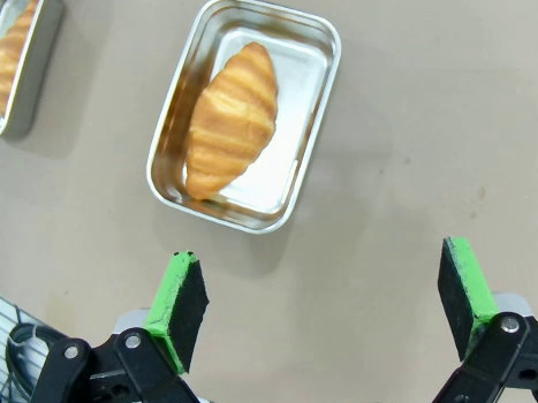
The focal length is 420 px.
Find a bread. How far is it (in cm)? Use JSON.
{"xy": [233, 121], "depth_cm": 33.7}
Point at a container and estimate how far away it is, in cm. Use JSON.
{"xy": [302, 40], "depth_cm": 38.2}
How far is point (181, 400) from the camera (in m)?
0.076
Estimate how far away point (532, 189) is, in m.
0.375
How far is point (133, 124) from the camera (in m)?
0.388
